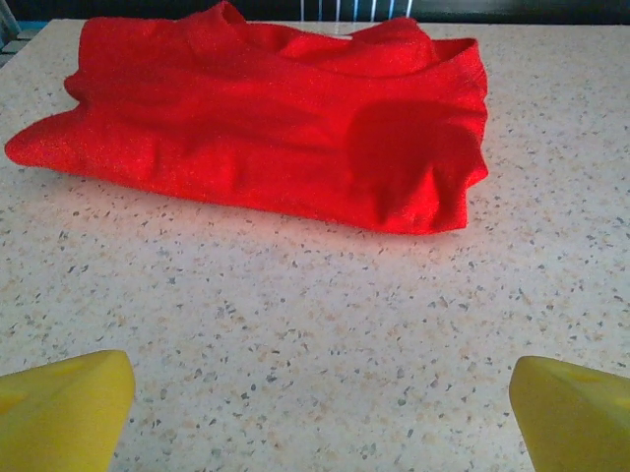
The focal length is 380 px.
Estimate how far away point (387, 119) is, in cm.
21.9
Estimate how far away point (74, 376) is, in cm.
7.7
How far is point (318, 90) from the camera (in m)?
0.22
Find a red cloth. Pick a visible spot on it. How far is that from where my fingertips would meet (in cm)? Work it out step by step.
Where the fingertips would meet: at (320, 376), depth ≈ 9.3 cm
Red cloth: at (213, 107), depth ≈ 21.4 cm
Ahead = object depth − fingertip depth = 21.4 − 9.3 = 12.1 cm
Right of the fingertips ≈ -5.8 cm
Down from the fingertips ≈ -10.6 cm
Straight-line distance = √(ahead² + right² + down²) = √(12.1² + (-5.8)² + (-10.6)²) = 17.1 cm
